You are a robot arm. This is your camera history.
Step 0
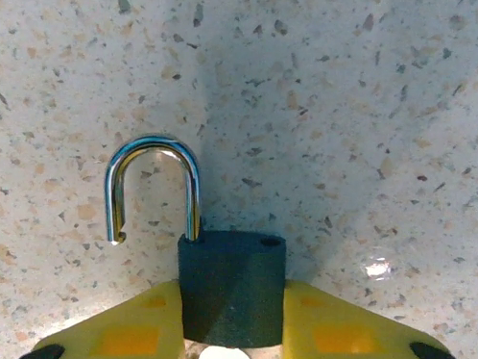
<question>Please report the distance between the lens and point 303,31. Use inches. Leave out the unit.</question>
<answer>3.2</answer>
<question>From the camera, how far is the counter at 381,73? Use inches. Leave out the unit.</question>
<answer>3.3</answer>
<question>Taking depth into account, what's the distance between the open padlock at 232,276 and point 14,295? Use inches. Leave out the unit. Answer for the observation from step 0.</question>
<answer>2.3</answer>
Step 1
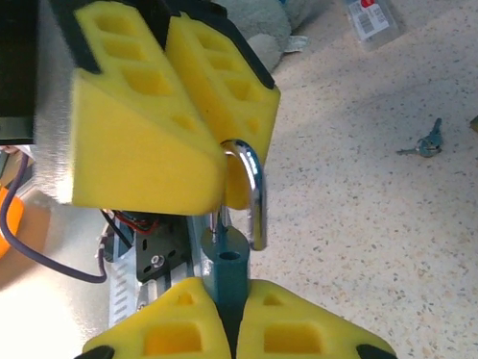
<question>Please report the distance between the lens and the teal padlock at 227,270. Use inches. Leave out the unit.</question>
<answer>3.2</answer>
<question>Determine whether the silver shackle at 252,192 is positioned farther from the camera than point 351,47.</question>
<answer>No.</answer>
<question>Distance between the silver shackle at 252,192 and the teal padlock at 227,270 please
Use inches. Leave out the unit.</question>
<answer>0.7</answer>
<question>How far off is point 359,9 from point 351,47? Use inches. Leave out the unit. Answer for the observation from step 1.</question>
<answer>1.8</answer>
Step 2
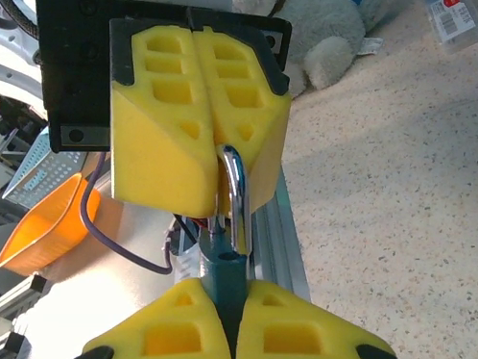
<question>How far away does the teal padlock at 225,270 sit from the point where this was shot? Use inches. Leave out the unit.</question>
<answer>3.2</answer>
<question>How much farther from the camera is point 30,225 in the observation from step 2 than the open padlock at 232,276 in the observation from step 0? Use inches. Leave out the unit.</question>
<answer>29.8</answer>
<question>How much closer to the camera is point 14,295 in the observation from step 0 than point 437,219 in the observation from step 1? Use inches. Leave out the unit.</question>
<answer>6.9</answer>
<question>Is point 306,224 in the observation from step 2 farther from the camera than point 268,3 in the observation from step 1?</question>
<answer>No.</answer>
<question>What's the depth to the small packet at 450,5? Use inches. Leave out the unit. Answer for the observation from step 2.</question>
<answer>15.5</answer>
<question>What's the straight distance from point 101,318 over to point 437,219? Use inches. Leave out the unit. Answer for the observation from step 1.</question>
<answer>14.1</answer>
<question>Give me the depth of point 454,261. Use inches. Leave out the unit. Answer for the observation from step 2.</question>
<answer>10.6</answer>
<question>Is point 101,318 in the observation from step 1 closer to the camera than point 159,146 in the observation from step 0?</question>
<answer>No.</answer>
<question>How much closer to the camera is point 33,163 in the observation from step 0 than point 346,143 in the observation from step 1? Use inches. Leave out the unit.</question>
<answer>10.6</answer>
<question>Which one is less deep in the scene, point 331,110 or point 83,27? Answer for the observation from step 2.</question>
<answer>point 83,27</answer>
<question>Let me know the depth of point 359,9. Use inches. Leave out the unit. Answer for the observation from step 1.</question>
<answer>16.8</answer>
